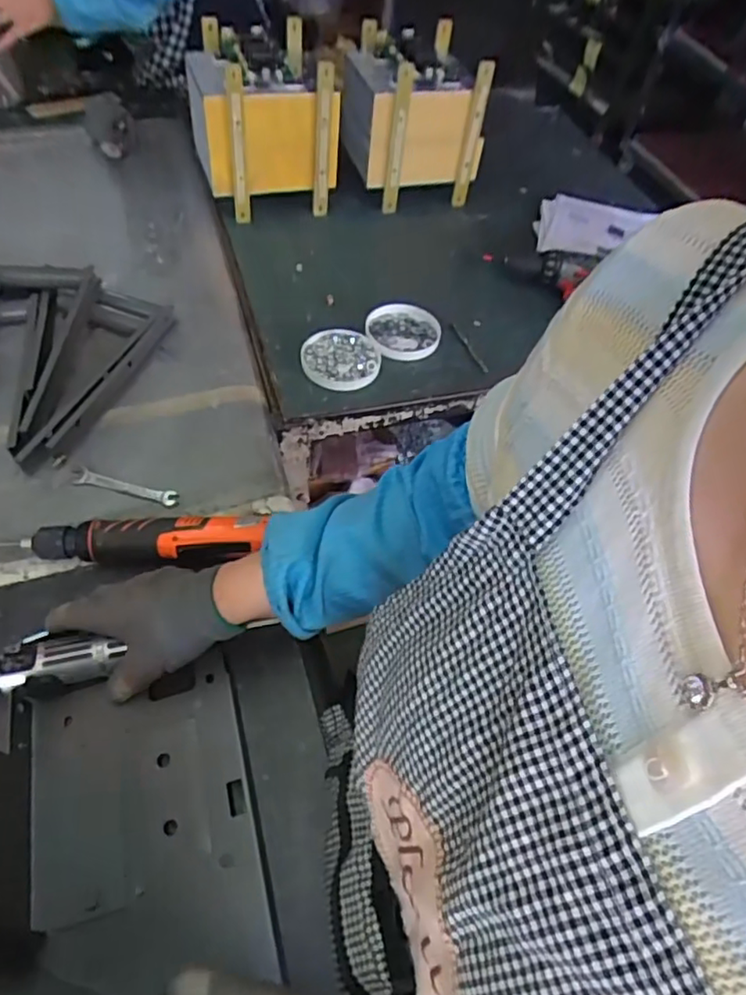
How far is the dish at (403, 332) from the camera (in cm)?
85.9
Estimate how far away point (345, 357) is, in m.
0.801
